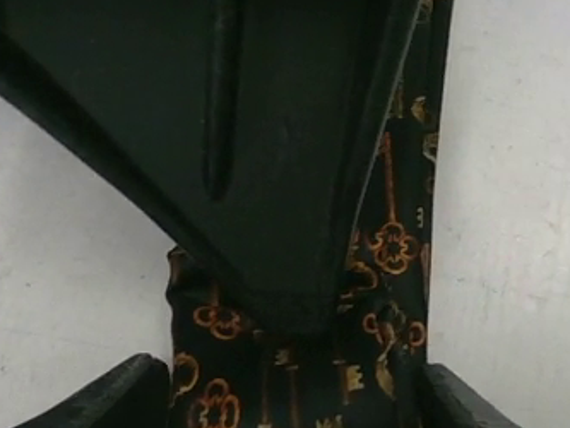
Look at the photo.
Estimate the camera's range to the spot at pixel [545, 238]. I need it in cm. about 17 centimeters
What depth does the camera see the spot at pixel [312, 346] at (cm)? about 13 centimeters
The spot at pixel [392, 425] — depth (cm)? about 12 centimeters
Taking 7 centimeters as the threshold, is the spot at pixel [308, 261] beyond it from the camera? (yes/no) yes
